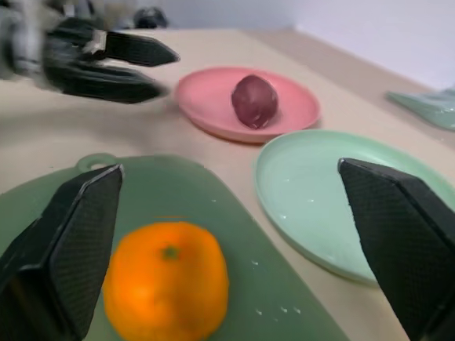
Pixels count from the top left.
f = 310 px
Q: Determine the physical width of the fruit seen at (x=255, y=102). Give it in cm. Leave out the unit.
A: 5.9
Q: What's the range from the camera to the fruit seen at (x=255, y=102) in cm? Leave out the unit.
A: 37.2
